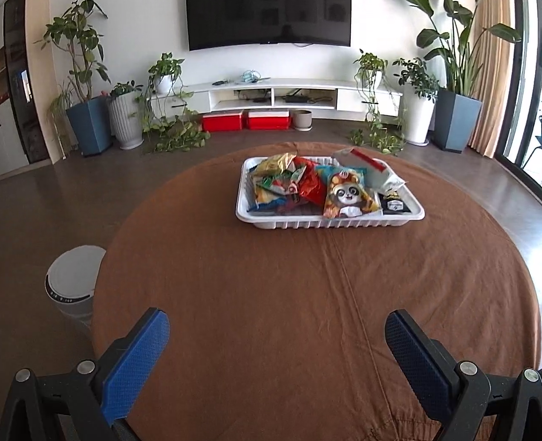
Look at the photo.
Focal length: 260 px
### What's the z-distance of pixel (189, 118) from the camera in cm? A rough figure will do.
approximately 215cm

### Estimate depth: pixel (318, 305). I need it in cm. A rough figure will do.
approximately 24cm

### From the camera's viewpoint, is pixel (178, 221) closer in than pixel (195, 72)? Return a boolean.
true

### Of pixel (150, 404) and pixel (412, 248), is the latter farther from the camera? Return a boolean.
true

### Camera distance of pixel (194, 158) in cm? A rough figure will do.
approximately 181cm

### What's the spatial distance between pixel (189, 118) and pixel (150, 404) in cm? A rough figure will do.
approximately 235cm

